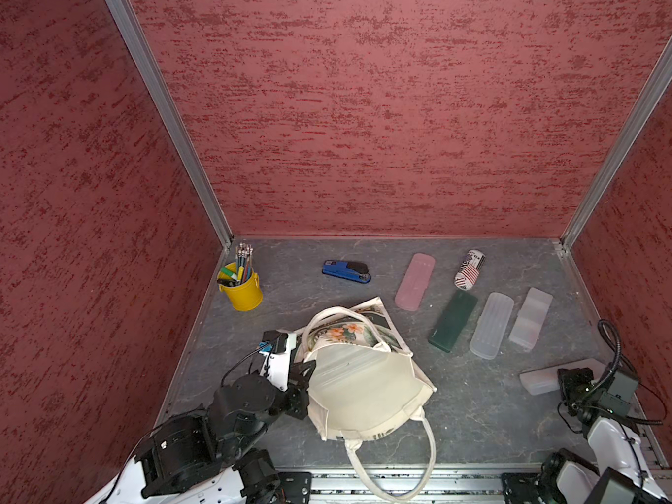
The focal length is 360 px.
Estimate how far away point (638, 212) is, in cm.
93.8
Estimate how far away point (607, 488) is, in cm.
43.6
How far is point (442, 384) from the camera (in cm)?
91.5
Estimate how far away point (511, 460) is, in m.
0.803
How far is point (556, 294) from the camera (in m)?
1.096
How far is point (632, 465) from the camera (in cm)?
48.9
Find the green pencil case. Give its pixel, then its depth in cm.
(454, 319), 103.3 cm
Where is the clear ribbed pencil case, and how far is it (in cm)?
(492, 322), 101.7 cm
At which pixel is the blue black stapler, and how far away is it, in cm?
(350, 269), 109.9 cm
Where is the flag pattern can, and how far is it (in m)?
(464, 278), 1.088 m
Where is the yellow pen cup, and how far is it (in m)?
(238, 278), 0.987 m
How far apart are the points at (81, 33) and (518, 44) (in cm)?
87.3
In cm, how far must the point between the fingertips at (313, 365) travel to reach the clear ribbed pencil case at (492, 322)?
56.6
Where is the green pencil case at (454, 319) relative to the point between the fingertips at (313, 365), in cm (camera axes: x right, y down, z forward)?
33.8, -3.9, 36.4
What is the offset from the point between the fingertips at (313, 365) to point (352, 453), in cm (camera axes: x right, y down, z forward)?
7.1, 18.3, 3.6
